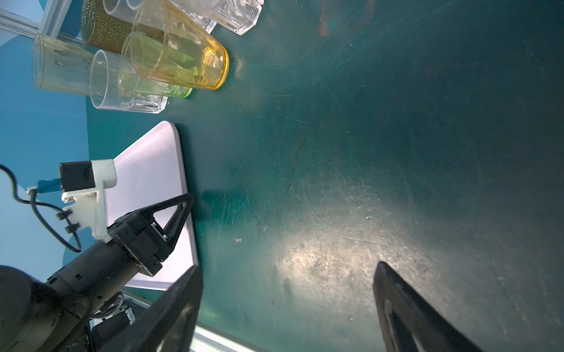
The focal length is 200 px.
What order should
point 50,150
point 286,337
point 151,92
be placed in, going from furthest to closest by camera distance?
point 50,150, point 151,92, point 286,337

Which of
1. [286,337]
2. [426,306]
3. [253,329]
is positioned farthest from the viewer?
[253,329]

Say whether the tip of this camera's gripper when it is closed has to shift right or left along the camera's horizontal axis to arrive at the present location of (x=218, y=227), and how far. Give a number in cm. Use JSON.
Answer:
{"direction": "left", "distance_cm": 9.4}

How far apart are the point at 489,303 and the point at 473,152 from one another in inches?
3.91

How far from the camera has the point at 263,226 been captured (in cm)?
24.5

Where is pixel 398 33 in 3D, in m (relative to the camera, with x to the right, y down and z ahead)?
(0.097, -0.101, 0.166)

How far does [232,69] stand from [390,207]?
0.815 ft

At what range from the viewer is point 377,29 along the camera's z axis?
0.574 ft

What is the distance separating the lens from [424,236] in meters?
0.158

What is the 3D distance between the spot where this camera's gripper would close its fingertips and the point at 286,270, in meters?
0.148

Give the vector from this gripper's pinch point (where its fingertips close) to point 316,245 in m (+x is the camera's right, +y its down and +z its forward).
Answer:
(0.036, 0.032, 0.112)

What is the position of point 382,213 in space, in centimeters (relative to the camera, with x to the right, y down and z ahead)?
(8.7, 4.2, 17.4)

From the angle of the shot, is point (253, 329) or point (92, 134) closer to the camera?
point (253, 329)

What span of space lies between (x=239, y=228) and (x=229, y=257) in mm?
47

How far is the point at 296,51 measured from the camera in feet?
0.717

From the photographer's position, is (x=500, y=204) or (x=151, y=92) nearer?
(x=500, y=204)

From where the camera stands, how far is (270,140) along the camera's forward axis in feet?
0.777

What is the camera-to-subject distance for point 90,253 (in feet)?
0.688

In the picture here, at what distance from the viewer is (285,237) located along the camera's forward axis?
0.744 ft

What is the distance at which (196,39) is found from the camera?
9.14 inches

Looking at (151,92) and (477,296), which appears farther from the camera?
(151,92)

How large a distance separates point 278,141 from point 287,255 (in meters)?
0.123

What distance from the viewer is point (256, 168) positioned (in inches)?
9.80

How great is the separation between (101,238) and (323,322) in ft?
0.834

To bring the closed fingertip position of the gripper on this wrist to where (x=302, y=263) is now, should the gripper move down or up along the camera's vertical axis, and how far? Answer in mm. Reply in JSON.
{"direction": "down", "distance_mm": 54}

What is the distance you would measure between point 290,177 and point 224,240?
142 mm

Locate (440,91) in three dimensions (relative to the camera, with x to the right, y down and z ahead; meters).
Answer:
(0.120, -0.050, 0.152)
